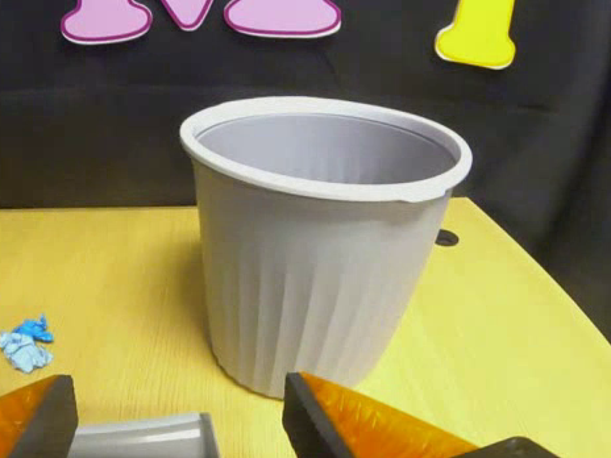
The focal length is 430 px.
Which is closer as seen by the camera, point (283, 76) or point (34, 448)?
point (34, 448)

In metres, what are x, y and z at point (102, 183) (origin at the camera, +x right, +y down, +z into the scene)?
(-0.281, -0.071, 0.532)

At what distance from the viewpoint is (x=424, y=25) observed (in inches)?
17.77

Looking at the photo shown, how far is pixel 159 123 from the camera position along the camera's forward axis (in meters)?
0.482

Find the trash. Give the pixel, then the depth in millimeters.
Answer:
[25,346], 336 millimeters

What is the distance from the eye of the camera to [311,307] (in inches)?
10.74

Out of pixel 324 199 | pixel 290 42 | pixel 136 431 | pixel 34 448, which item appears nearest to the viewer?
pixel 34 448

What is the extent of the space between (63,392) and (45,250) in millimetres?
499

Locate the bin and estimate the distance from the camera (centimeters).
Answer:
[323, 241], 23.3 centimeters

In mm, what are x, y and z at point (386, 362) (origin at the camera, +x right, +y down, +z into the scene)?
(89, 149, 401)

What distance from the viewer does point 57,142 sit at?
0.470 metres

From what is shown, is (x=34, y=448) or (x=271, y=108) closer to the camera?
(x=34, y=448)

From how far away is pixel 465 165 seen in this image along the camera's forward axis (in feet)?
0.821

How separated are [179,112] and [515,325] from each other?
50.9 centimetres

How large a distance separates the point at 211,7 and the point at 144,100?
0.154m

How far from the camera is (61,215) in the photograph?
2.018 feet

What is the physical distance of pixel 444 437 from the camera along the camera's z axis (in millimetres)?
105

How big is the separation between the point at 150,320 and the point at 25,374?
0.516 ft

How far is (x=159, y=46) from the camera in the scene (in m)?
0.410
